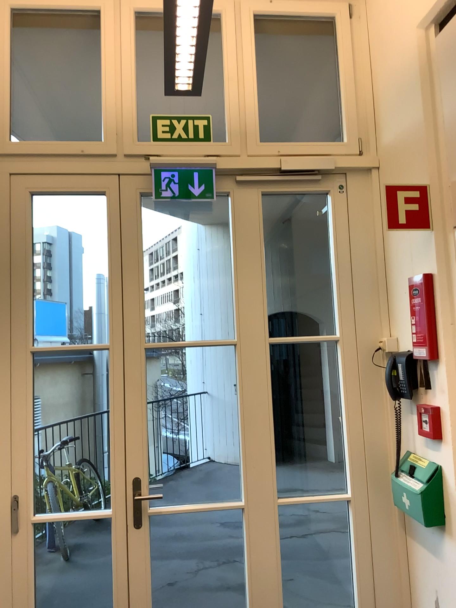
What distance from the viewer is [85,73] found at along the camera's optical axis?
336 cm

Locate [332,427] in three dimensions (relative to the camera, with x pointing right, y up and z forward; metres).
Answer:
(0.88, -1.09, 4.24)

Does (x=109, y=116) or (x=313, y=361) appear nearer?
(x=109, y=116)

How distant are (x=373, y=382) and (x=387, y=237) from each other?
73cm

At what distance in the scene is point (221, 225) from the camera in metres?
2.72

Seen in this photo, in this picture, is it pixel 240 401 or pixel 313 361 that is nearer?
pixel 240 401

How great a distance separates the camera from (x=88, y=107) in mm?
3785

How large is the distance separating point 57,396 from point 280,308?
1.99 meters

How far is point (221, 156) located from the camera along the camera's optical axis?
2.54 m

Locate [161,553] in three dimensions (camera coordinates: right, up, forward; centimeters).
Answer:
(-54, -210, 416)

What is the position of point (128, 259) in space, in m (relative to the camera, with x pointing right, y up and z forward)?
(-0.49, 0.19, 2.49)

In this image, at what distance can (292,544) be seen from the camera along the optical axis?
166 inches

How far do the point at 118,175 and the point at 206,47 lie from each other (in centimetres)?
80

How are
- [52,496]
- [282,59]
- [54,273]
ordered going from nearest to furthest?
[282,59] → [52,496] → [54,273]

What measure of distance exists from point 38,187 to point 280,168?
121 cm

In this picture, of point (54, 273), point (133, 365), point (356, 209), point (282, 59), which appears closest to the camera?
point (133, 365)

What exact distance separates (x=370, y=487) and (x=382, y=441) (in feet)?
0.75

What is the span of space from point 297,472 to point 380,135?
3002 millimetres

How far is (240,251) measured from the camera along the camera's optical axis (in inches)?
101

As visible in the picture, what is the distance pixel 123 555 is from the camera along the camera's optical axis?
7.73ft

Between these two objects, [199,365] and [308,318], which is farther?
[199,365]

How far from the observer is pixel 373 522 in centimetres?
248

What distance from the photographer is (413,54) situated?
2.24 metres
